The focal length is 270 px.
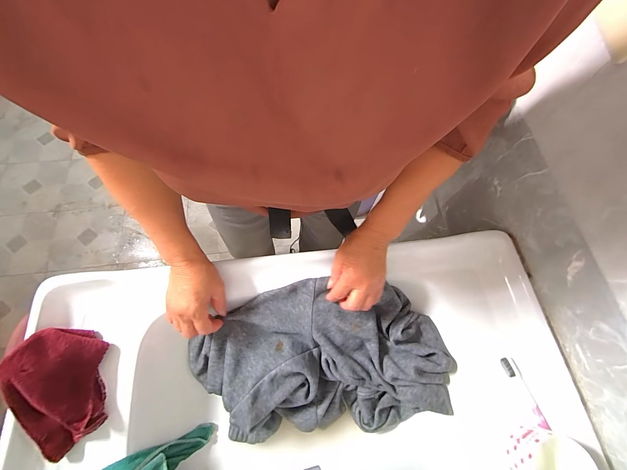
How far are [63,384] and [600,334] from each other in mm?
741

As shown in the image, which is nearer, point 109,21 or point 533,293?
point 109,21

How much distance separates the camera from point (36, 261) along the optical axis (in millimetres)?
1232

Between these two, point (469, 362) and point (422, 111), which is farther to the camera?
point (469, 362)

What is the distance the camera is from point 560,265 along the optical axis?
423mm

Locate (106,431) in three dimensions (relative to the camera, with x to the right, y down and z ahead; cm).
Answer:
(-30.0, 28.6, 39.2)

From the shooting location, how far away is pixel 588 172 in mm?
373

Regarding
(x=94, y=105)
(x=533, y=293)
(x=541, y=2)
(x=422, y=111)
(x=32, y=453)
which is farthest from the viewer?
(x=533, y=293)

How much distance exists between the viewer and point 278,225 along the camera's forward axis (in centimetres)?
37.8

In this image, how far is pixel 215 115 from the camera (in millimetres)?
194

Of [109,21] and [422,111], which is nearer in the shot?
[109,21]

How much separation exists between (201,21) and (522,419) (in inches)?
24.65

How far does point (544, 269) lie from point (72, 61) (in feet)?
2.03

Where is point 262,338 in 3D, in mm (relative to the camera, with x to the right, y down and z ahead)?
(-90, 183, 477)

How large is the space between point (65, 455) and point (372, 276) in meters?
0.49

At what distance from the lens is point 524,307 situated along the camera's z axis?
0.46m

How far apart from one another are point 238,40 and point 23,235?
1721 mm

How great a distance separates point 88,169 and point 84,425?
148.6 centimetres

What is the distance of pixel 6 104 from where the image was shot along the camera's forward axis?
1503 millimetres

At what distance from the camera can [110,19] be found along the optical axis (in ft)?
0.48

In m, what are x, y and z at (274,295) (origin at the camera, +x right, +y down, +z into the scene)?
(-0.069, 0.105, 0.471)

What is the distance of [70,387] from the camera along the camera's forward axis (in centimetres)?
37.3

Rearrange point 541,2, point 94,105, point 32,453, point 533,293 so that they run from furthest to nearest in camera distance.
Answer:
1. point 533,293
2. point 32,453
3. point 94,105
4. point 541,2
